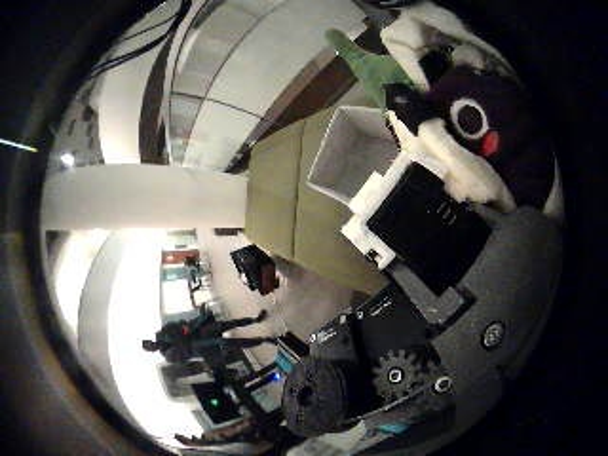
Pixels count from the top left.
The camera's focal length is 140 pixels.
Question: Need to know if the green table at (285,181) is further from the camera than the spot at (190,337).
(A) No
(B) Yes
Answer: (A) No

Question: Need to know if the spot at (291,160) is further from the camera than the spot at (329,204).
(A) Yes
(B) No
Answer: (A) Yes

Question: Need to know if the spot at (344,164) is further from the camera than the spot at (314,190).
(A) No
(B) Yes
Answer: (A) No

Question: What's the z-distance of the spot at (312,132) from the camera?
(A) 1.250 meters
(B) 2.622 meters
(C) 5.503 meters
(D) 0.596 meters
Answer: (D) 0.596 meters

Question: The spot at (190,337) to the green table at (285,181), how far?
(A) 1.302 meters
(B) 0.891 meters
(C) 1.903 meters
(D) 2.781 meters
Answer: (C) 1.903 meters

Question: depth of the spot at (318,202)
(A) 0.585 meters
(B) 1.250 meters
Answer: (A) 0.585 meters

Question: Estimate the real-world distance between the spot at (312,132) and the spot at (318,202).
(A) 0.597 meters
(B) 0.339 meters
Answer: (B) 0.339 meters

